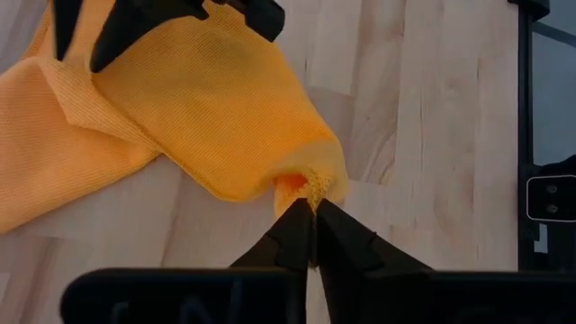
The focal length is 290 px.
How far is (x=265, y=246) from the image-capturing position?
0.068 m

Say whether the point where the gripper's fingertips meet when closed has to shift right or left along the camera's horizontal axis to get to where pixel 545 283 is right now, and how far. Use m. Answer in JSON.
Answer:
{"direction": "right", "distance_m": 0.021}

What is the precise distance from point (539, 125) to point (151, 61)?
0.398 m

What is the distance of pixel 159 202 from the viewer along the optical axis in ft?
0.678

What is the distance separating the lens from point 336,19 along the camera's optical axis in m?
0.277

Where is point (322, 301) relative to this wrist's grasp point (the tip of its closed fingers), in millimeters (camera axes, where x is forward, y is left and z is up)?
(114, -15, -86)

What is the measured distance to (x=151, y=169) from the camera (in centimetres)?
20.9

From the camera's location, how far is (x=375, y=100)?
0.907 ft

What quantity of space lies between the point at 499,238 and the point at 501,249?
0.45 inches

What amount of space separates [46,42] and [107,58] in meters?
0.067

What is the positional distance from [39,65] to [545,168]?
0.444 meters

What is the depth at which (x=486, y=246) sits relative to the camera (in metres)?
0.282

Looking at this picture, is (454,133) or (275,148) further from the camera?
(454,133)

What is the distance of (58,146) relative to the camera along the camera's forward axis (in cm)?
18.7

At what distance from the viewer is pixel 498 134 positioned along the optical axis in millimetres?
309

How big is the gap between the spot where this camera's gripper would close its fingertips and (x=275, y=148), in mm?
108

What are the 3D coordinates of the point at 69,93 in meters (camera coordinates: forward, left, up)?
(0.173, 0.132, 0.043)

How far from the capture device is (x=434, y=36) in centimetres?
30.7

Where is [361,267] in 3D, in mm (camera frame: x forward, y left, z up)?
(61, -15, -21)

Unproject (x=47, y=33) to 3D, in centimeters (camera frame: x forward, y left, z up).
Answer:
(19.7, 16.6, 9.0)

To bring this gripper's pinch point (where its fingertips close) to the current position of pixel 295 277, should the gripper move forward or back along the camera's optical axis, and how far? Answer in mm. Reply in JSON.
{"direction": "back", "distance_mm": 74}

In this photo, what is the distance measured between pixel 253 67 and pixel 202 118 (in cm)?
5.3

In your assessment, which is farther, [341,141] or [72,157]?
[341,141]

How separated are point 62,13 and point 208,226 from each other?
149 millimetres
